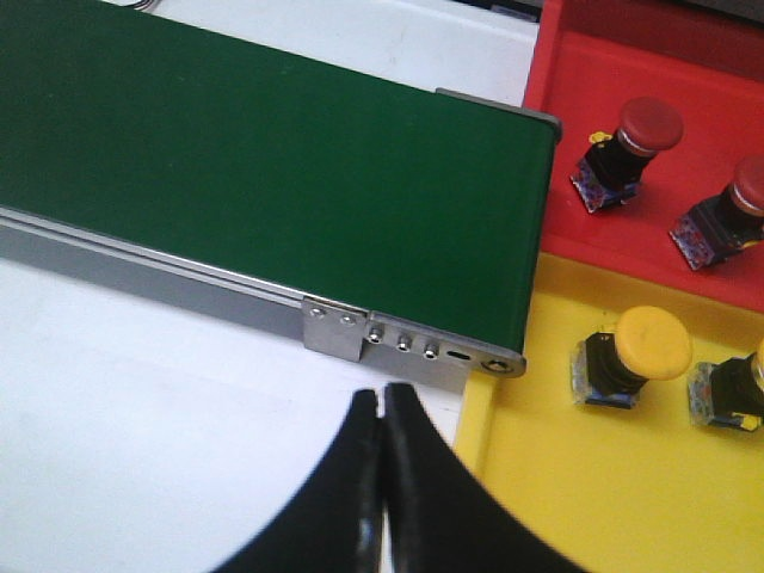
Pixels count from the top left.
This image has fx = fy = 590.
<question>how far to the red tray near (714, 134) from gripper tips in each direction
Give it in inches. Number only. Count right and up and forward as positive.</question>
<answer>(9.8, 0.4, 14.3)</answer>
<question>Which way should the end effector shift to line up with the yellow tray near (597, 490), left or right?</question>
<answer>right</answer>
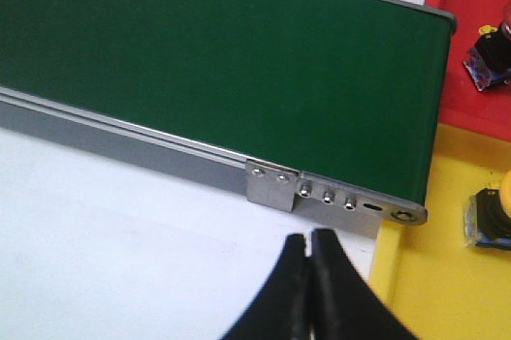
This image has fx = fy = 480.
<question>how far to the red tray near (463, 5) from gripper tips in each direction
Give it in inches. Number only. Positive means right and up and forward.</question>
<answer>(5.6, 1.2, 14.5)</answer>
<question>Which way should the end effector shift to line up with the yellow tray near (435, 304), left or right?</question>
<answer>right</answer>
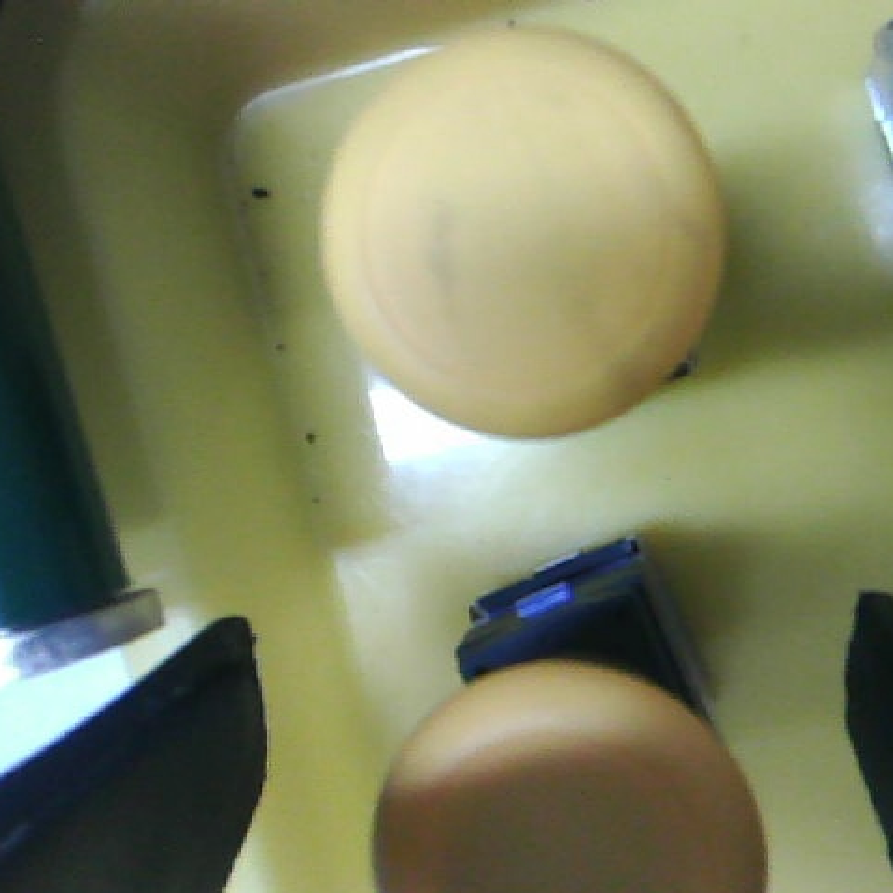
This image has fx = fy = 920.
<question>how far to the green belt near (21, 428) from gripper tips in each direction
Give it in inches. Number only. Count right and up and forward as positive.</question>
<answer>(-2.4, 1.3, 0.0)</answer>
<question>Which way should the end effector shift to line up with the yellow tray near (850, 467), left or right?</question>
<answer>right</answer>
